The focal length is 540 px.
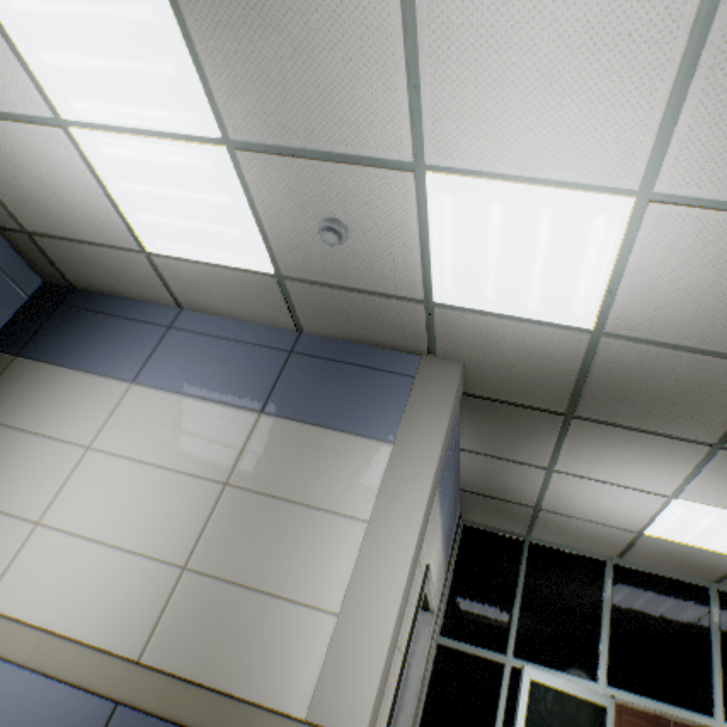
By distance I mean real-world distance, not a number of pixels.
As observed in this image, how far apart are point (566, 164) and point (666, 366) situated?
153 cm

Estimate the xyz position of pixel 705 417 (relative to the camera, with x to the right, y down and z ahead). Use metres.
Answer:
(2.21, 0.35, 3.32)

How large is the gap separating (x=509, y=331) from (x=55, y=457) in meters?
3.02

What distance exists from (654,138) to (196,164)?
2.26 m

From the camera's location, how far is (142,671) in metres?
2.98

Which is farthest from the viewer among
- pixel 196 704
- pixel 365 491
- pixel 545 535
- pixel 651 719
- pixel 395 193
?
pixel 651 719

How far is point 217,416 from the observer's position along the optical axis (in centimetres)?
379

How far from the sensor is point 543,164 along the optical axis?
2.22 m

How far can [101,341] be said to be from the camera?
4.30m

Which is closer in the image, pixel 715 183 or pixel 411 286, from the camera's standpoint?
pixel 715 183

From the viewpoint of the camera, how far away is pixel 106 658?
9.97 feet

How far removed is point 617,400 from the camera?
3.49 meters

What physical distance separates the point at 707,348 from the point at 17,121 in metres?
4.02

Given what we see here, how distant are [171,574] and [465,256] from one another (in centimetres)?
241

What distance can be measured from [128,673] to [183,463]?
1.12 meters

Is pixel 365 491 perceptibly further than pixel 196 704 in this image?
Yes

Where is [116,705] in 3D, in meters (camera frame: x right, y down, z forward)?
(-1.19, 1.66, 2.96)

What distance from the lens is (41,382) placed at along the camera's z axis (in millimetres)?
4165

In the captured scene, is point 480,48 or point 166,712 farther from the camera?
point 166,712

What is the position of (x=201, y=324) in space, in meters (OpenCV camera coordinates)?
(-1.20, -0.31, 4.26)

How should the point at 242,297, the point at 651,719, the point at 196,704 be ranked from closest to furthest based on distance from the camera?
the point at 196,704, the point at 242,297, the point at 651,719

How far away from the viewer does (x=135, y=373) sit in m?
4.09

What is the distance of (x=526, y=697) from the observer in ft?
16.9
